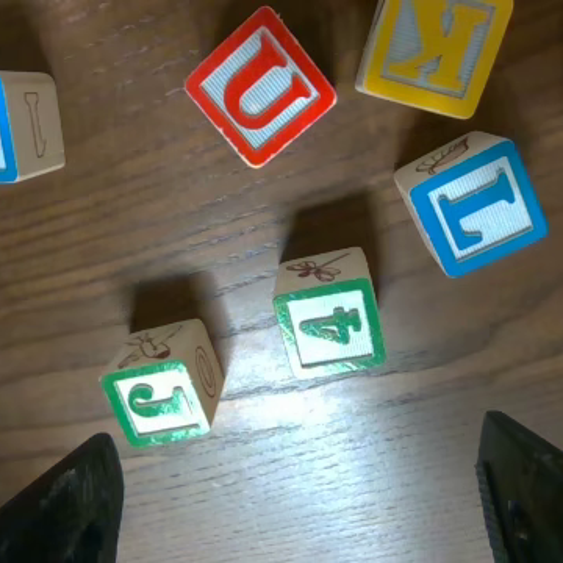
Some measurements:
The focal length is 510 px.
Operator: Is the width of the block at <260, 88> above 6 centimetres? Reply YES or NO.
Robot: NO
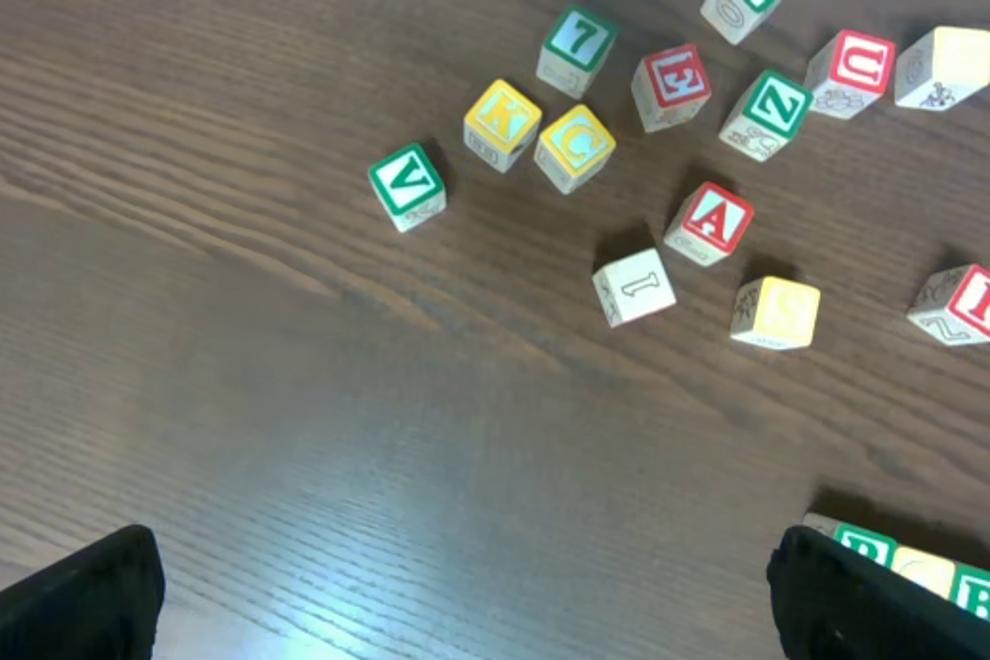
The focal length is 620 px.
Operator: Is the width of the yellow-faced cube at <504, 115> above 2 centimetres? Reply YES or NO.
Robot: YES
